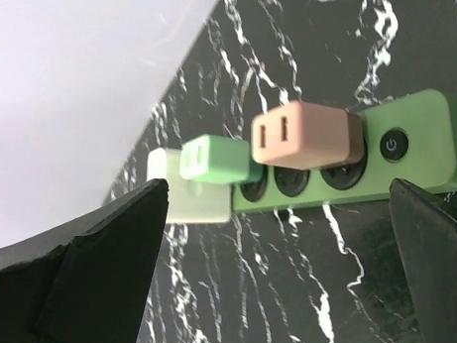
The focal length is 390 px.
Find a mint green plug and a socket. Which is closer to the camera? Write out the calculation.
Mint green plug: at (216, 160), depth ≈ 24.8 cm
Socket: at (412, 134), depth ≈ 18.4 cm
Comparison: 18.4 < 24.8
Closer to the camera: socket
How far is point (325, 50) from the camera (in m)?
0.283
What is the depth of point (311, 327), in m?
0.263
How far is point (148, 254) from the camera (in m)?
0.128
